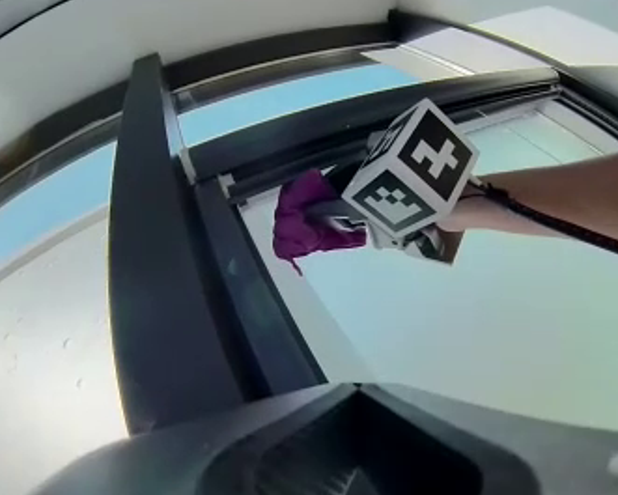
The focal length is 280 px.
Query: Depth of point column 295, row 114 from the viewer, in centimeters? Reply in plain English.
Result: Point column 295, row 114 has a depth from the camera of 34.6 cm.
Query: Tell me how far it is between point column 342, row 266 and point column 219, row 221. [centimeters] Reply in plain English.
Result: The distance from point column 342, row 266 to point column 219, row 221 is 14.8 cm.
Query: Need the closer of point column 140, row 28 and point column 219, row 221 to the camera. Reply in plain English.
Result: Of point column 140, row 28 and point column 219, row 221, the shallower in depth is point column 219, row 221.
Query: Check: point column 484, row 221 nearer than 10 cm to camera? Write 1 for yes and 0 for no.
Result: 0
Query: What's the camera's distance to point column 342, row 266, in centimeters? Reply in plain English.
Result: Looking through the camera, point column 342, row 266 is about 33.1 cm away.
